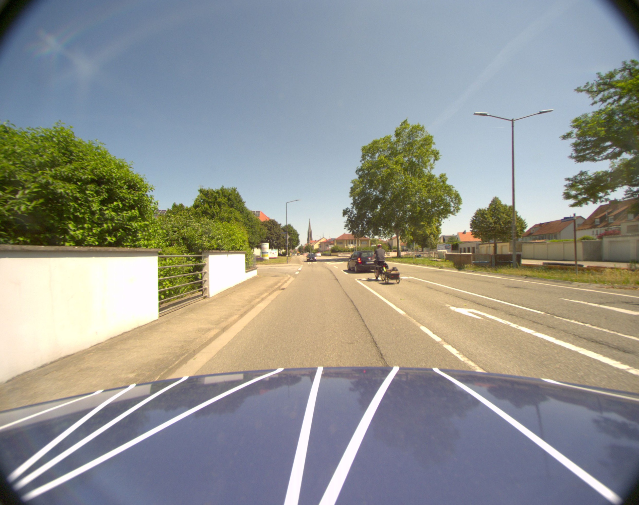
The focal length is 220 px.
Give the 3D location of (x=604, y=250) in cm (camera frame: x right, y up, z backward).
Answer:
(3160, 52, -2500)

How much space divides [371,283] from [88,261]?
10.2 m

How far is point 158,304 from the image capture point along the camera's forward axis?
5.20m

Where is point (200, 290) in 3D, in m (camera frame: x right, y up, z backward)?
(-4.29, -1.26, -7.97)

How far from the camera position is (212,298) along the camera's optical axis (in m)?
7.66

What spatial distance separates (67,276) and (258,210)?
77434mm

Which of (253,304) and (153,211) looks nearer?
(153,211)

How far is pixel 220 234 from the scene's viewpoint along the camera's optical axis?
8.64m

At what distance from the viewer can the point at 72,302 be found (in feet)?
10.7

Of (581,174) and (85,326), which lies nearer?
(85,326)

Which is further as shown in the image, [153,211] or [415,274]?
[415,274]

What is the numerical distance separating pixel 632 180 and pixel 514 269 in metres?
7.84

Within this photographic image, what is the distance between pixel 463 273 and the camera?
14728 mm

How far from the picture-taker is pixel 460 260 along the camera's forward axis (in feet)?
53.7

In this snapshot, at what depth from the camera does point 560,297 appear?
7.20 meters

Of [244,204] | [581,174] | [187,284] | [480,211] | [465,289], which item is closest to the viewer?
[187,284]

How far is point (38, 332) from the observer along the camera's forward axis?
2872 mm

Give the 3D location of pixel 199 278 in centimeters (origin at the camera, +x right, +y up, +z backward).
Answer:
(-389, -74, -717)

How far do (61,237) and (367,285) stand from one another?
9.85 meters

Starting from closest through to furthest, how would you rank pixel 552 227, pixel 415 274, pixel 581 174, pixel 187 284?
pixel 187 284 < pixel 415 274 < pixel 581 174 < pixel 552 227

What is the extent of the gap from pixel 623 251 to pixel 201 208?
47.9m

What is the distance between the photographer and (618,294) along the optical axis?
7.33 metres

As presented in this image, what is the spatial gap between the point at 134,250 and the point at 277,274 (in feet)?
44.8
